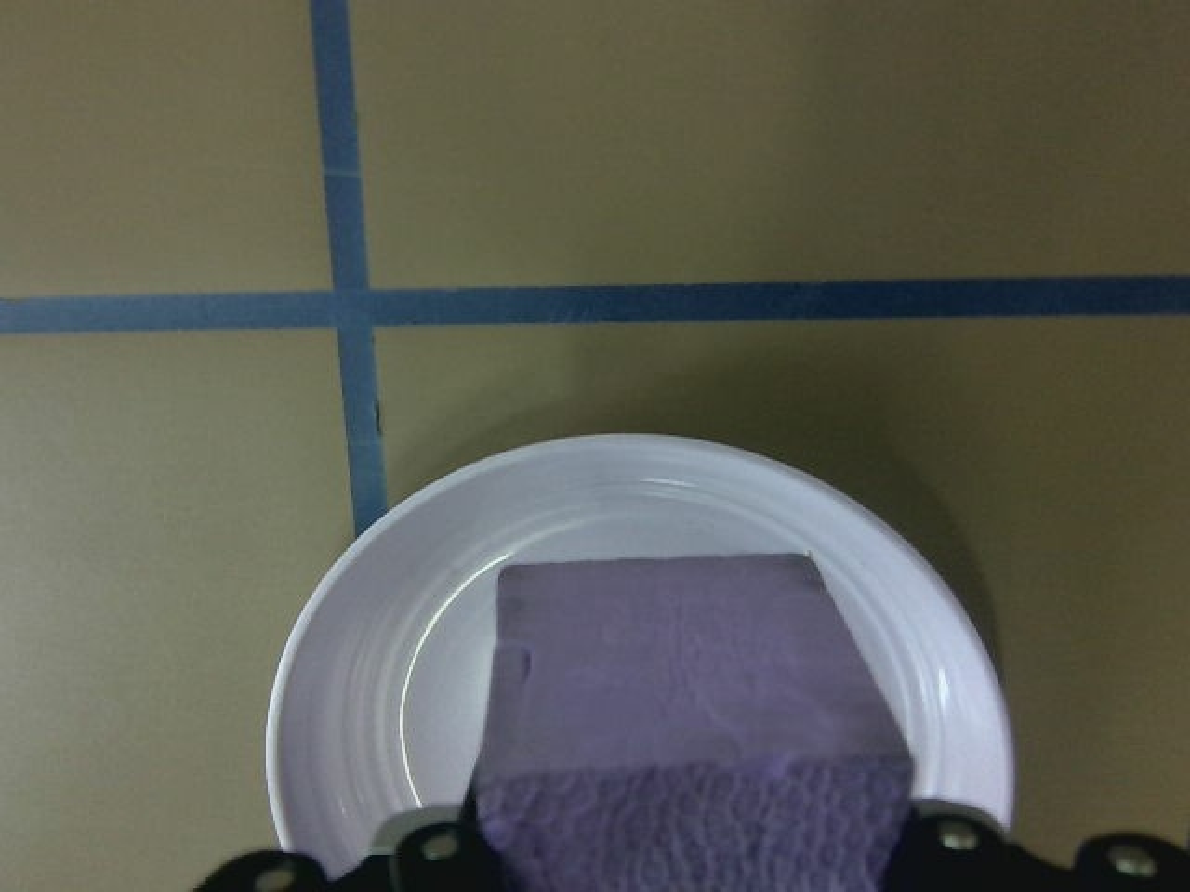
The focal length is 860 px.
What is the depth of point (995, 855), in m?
0.11
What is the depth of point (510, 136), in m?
0.22
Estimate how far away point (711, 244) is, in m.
0.22
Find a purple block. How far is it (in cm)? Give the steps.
Pixel: (692, 734)
Endpoints: (488, 723), (895, 723)
Size in pixels = 895 - 488 = 407 px
Real size ≈ 5.5 cm
Distance = focal length × real size / size in pixels = 860 × 5.5 / 407 = 11.6 cm
